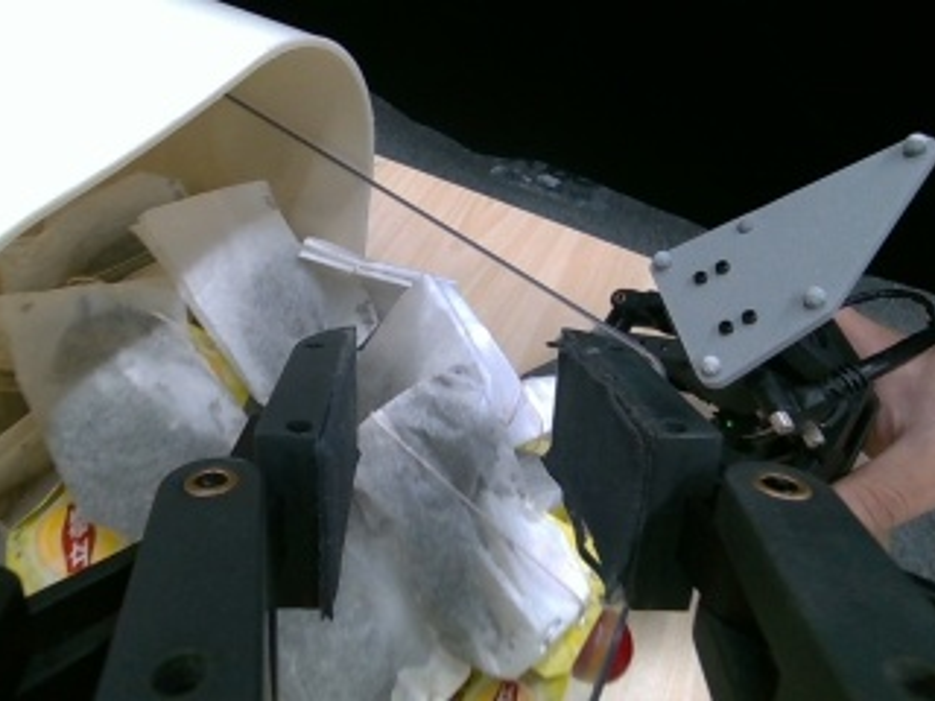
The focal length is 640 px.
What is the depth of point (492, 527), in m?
0.126
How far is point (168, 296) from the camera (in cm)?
14.2
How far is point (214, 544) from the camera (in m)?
0.061
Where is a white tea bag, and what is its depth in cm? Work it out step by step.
Location: (135, 413)
Edge pixels: (45, 429), (193, 347)
Span in the image = √((193 − 45)² + (429 − 347)²) = 169 px
Physical span ≈ 3.4 cm
Distance from the camera = focal length × physical span ÷ span in the image = 640 × 3.4 ÷ 169 = 12.9 cm
